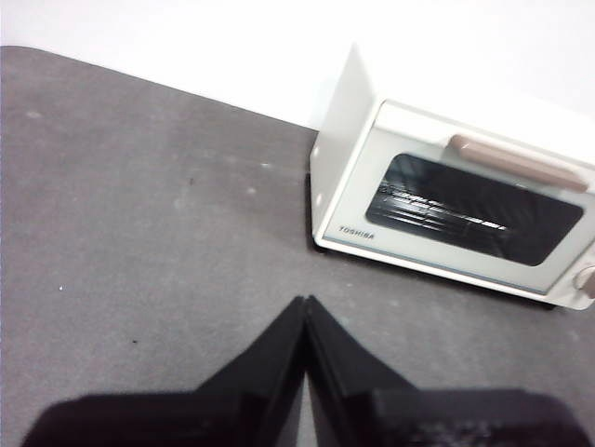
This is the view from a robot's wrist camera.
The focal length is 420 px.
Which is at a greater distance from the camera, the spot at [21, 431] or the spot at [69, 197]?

the spot at [69, 197]

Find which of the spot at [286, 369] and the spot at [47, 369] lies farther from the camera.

the spot at [47, 369]

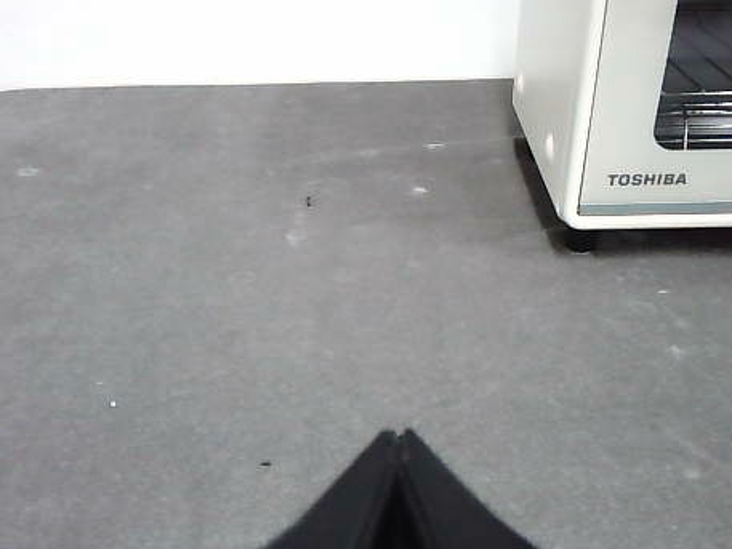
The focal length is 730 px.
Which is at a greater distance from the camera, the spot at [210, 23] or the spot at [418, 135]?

the spot at [210, 23]

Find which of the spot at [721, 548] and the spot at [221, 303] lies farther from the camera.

the spot at [221, 303]

